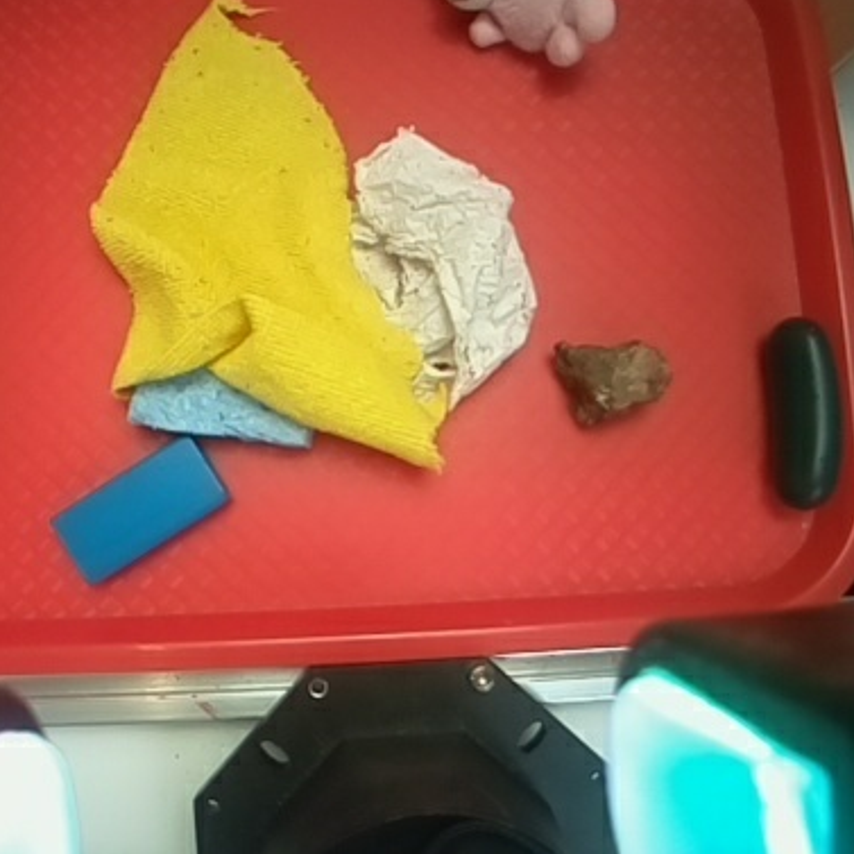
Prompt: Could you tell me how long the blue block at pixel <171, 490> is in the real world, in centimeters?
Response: 6.1

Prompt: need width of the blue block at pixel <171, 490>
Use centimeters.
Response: 2.9

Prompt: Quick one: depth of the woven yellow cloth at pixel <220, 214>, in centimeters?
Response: 28.9

